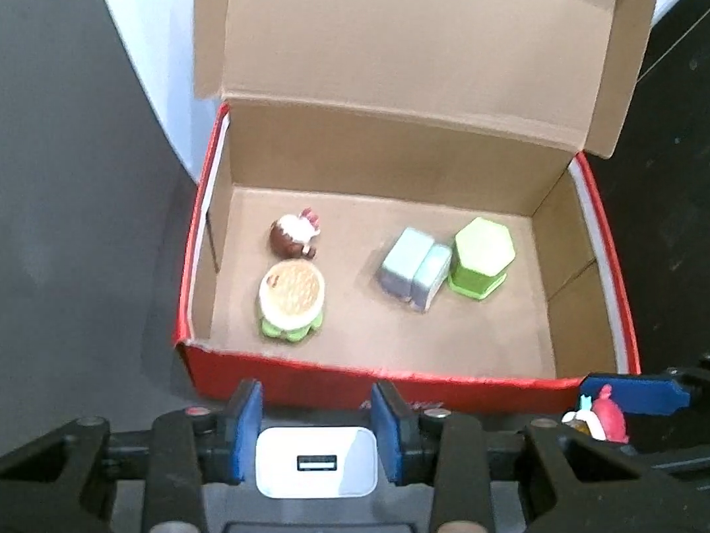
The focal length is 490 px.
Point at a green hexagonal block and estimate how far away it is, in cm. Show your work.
Pixel: (480, 258)
Edges: (466, 296), (494, 220)
Size in the image = √((494 - 466)² + (296 - 220)²) = 81 px
Physical size ≈ 7.1 cm
Depth = focal length × physical size / size in the image = 490 × 7.1 / 81 = 43.0 cm
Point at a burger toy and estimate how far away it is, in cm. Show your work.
Pixel: (292, 300)
Edges: (286, 342), (294, 259)
Size in the image = √((294 - 286)² + (342 - 259)²) = 83 px
Physical size ≈ 6.7 cm
Depth = focal length × physical size / size in the image = 490 × 6.7 / 83 = 39.6 cm
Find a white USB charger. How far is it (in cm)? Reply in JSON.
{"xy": [317, 460], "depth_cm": 14.1}
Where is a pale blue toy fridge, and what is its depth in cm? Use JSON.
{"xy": [414, 269], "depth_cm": 39.4}
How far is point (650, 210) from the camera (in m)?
0.38
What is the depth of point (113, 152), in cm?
30.4
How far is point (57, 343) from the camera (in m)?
0.28
